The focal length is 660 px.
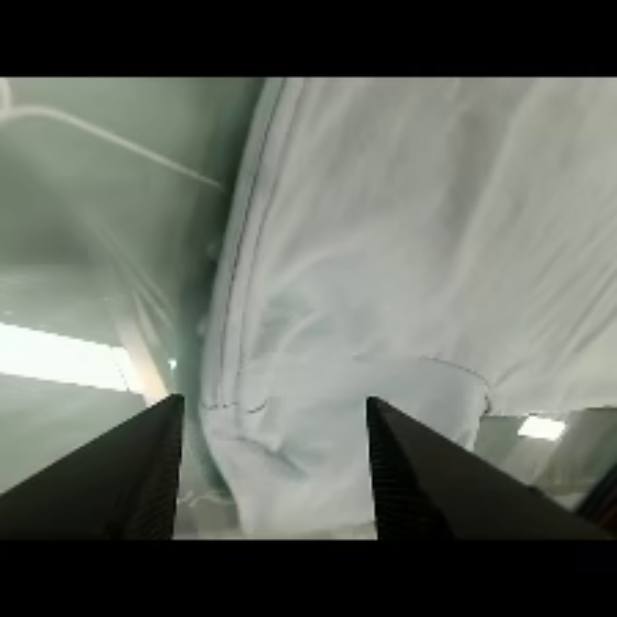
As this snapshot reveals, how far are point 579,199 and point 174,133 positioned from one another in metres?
0.228

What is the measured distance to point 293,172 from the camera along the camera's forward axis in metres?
0.200

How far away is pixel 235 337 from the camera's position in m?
0.220

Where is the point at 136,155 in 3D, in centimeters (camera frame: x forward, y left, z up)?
(16.5, 3.8, 4.1)

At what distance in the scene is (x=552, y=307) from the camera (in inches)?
14.70

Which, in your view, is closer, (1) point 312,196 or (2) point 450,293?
(1) point 312,196

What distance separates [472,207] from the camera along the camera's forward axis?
26.2 centimetres

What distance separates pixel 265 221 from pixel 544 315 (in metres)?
0.229

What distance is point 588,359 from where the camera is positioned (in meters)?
0.458

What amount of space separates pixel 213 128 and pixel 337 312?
0.330 ft

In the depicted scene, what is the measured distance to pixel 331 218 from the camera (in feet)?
0.734

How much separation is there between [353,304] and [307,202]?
0.058 m

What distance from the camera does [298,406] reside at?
278 millimetres

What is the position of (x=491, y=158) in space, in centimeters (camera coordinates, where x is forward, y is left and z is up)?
(25.6, -7.9, 6.2)

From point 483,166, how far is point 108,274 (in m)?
0.153

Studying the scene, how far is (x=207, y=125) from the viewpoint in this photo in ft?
0.566

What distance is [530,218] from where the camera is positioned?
30.3cm

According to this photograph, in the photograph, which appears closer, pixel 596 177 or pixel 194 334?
pixel 194 334

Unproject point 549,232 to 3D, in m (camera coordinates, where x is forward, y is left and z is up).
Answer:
(0.321, -0.127, 0.042)

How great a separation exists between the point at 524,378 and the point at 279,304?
23.1cm

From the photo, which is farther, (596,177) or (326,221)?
(596,177)
